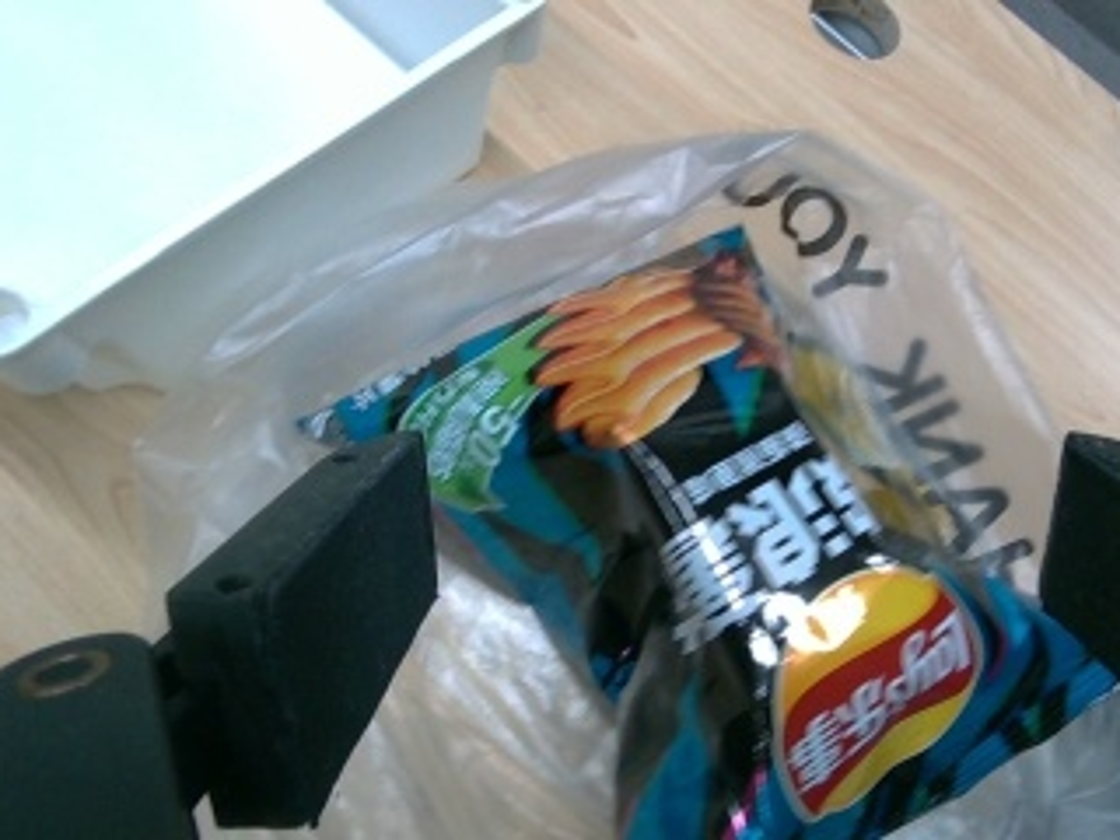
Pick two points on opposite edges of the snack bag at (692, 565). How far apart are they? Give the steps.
Physical span ≈ 13.3 cm
Edge pixels: (576, 657), (884, 414)
Span in pixels = sqrt((884 - 576)^2 + (657 - 414)^2) = 392 px
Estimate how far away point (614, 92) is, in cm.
33.6
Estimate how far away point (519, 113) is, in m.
0.32
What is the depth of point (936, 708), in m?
0.17
